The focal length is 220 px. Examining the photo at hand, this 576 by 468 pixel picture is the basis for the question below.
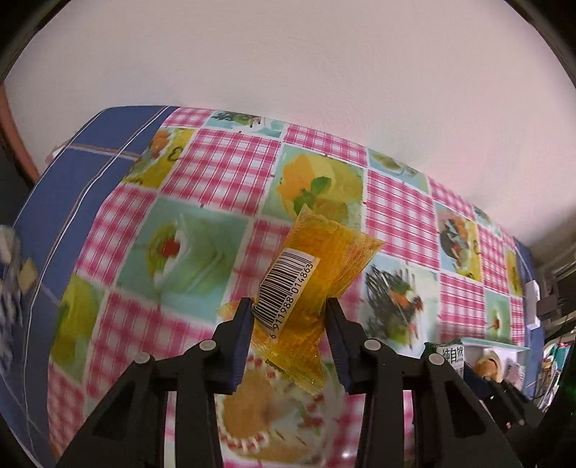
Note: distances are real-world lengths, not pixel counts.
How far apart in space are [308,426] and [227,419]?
0.073m

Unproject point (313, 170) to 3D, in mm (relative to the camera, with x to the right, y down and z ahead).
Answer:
(34, -99, 270)

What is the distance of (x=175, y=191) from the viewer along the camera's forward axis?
0.763ft

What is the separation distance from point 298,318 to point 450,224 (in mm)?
321

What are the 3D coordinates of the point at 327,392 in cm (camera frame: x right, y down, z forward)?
(3.7, 13.3, 16.9)

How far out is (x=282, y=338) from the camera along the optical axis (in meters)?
0.107

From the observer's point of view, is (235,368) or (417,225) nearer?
(235,368)

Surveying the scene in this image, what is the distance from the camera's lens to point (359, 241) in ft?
0.412

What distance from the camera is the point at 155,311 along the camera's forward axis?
0.571 ft

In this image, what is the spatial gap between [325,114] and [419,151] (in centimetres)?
16.3

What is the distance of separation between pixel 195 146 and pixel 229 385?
295mm

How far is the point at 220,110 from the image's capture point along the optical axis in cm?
30.5

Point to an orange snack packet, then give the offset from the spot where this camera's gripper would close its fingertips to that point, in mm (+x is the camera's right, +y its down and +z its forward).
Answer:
[310,284], offset (11, -16, -24)

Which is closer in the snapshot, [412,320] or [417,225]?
[412,320]

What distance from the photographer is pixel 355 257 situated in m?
0.122

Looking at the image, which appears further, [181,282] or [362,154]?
[362,154]

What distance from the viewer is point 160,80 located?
0.845 feet

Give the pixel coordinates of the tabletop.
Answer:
[216, 173]

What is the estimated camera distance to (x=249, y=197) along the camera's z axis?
24.5cm
